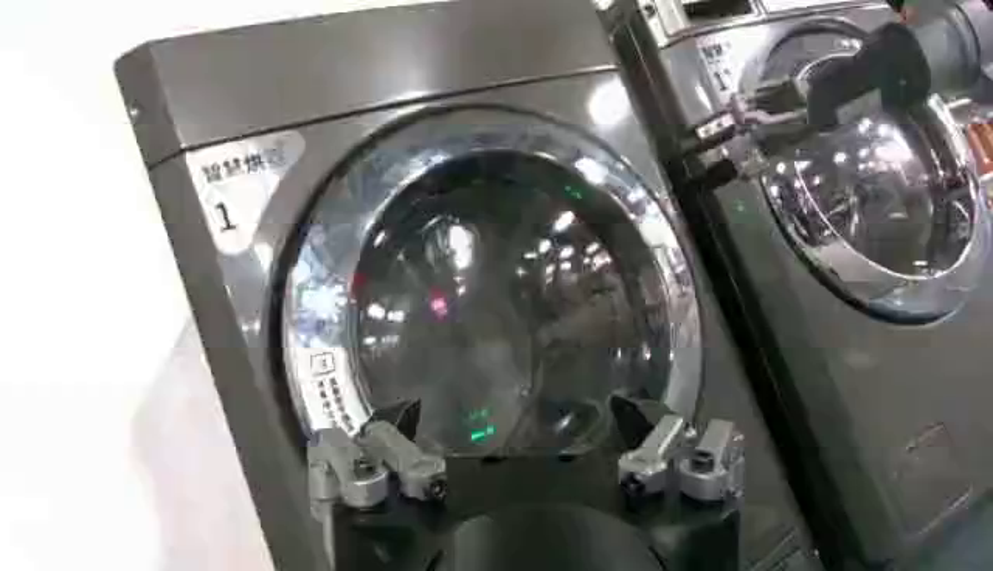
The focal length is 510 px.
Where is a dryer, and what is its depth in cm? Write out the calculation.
Pixel: (436, 255)
Endpoints: (218, 387), (684, 238)
Size in the image = √((684 - 218)² + (387 - 238)²) = 489 px
True size ≈ 62.2 cm
Depth = focal length · true size / size in the image = 510 · 62.2 / 489 = 64.9 cm
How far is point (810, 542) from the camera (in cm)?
74.9
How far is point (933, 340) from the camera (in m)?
0.89
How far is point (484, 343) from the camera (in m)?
0.71
